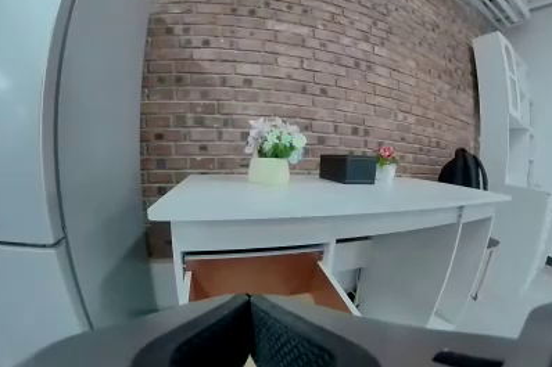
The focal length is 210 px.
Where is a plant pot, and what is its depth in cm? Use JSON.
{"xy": [271, 172], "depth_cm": 59.9}
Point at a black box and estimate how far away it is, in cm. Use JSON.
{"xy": [334, 168], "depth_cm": 72.8}
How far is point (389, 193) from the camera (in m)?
0.527
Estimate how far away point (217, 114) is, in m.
0.850
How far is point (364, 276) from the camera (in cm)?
99.9
